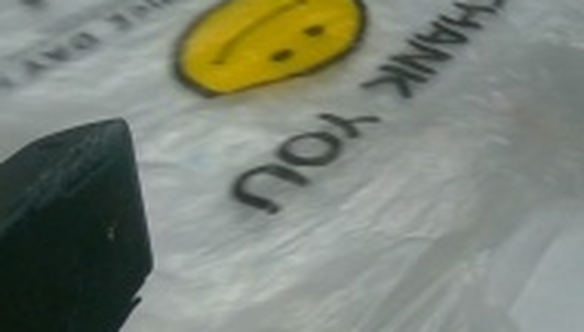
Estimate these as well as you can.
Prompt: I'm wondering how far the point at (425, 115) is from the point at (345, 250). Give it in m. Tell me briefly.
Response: The straight-line distance between the point at (345, 250) and the point at (425, 115) is 0.091 m.

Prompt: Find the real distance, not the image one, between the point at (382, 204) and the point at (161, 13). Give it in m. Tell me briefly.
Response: Between the point at (382, 204) and the point at (161, 13), the distance is 0.194 m.

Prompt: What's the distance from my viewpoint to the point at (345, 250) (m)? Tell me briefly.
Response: From the lens, the point at (345, 250) is about 0.245 m away.

